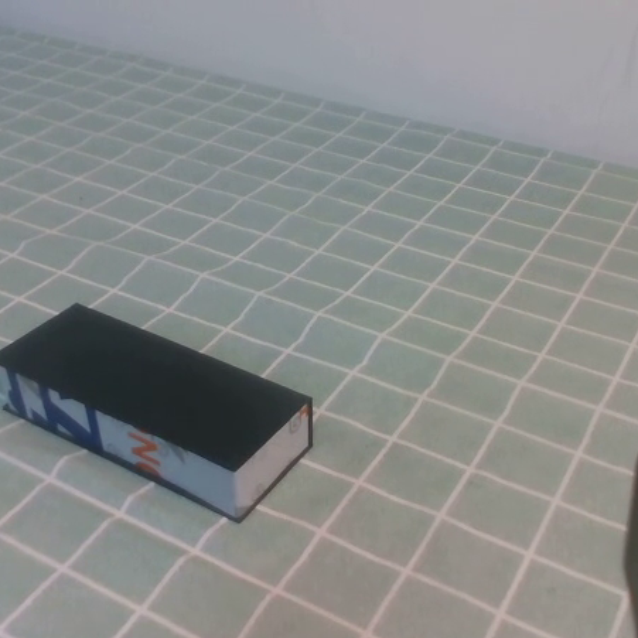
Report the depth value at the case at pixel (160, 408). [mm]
The depth is 458 mm.
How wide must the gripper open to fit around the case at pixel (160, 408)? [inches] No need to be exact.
I'd estimate 3 in.
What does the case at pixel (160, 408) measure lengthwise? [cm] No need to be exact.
About 17 cm, I think.
